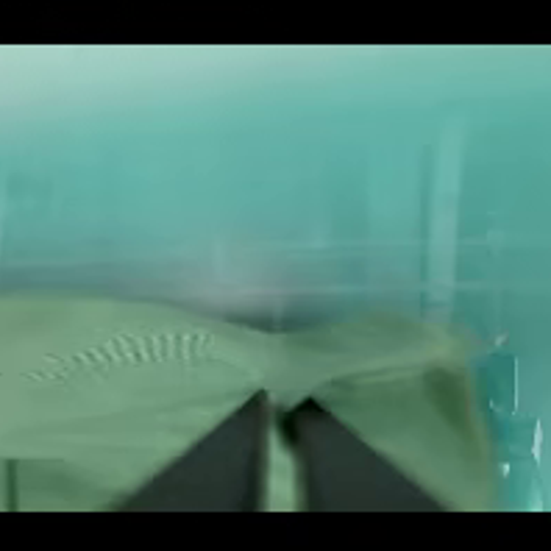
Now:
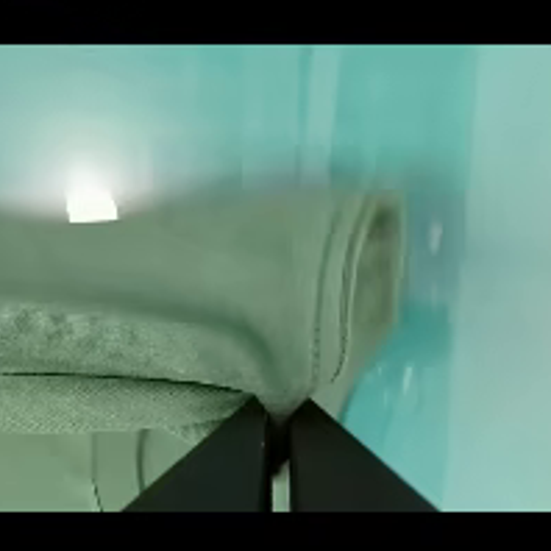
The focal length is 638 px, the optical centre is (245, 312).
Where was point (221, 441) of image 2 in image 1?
on the gripper
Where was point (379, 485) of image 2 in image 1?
on the gripper
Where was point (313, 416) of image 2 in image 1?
on the gripper
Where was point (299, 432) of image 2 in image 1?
on the gripper
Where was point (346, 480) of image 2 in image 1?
on the gripper
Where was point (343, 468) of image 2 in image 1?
on the gripper
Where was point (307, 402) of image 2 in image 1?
on the gripper
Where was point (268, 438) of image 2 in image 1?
on the gripper
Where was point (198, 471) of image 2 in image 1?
on the gripper
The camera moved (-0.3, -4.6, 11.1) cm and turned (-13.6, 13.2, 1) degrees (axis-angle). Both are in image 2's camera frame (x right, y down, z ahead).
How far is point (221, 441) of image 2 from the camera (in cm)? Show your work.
Same point in image 1: it moves with the camera, so can't triangulate
Depth by eye ≈ 13.3 cm
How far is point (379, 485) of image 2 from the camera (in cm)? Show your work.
Same point in image 1: it moves with the camera, so can't triangulate
Depth by eye ≈ 11.4 cm
